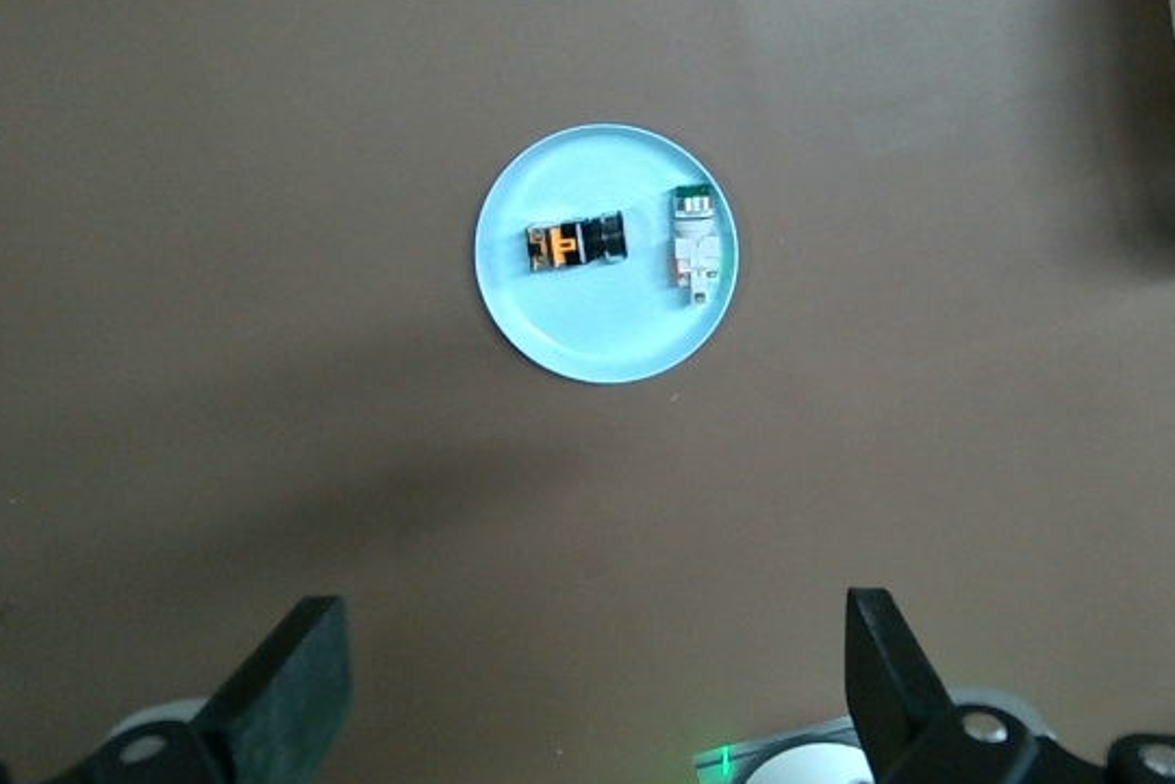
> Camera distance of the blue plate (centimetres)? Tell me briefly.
Around 61.2 centimetres.
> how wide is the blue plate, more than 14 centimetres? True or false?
true
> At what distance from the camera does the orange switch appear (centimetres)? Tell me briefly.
That's 57.5 centimetres.
